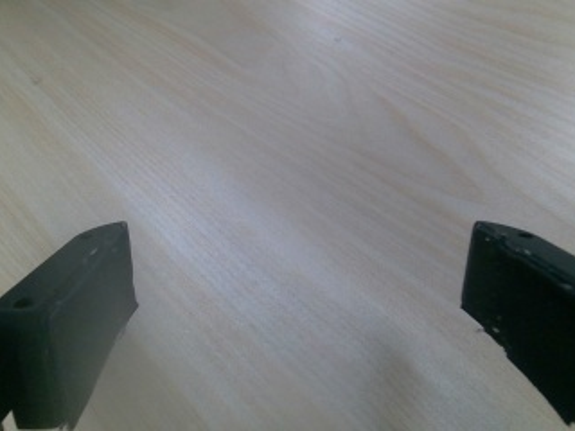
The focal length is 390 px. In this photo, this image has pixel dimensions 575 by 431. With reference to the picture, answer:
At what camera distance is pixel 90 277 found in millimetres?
74

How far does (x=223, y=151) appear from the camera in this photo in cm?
17.4

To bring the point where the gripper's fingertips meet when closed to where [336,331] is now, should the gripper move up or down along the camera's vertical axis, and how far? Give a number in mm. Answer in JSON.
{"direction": "down", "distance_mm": 34}

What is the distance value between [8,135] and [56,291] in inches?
6.18

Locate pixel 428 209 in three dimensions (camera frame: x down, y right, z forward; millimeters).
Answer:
(-3, 56, 160)

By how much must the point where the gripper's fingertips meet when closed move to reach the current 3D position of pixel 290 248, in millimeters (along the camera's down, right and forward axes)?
(6, 0, 38)

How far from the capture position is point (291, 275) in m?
0.15

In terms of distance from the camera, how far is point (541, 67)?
199 millimetres

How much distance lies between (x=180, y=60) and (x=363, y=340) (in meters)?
0.17

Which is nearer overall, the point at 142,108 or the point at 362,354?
the point at 362,354

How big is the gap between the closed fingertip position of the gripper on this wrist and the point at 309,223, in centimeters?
4.4

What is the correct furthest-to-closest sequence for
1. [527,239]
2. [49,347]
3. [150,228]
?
[150,228] > [527,239] > [49,347]

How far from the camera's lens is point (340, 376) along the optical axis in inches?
5.08

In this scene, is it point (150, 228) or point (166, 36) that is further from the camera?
point (166, 36)

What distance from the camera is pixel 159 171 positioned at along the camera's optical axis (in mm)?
168

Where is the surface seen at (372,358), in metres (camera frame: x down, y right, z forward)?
(0.048, 0.028, 0.132)

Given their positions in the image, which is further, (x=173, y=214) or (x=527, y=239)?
(x=173, y=214)

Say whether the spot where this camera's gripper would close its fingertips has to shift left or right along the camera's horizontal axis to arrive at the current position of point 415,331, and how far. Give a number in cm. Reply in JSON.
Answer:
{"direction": "right", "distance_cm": 4.2}

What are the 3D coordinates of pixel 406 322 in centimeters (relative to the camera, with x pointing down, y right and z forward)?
(3.7, 4.1, 13.8)

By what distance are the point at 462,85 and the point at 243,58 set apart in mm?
110

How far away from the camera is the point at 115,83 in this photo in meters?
0.20

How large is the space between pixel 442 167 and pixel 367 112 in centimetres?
4.3

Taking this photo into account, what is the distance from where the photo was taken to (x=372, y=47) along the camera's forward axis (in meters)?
0.21

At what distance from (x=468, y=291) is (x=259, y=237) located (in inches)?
3.10

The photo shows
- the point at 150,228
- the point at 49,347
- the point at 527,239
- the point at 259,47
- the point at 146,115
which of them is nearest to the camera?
the point at 49,347

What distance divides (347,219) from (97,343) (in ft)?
0.34

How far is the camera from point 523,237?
0.09 m
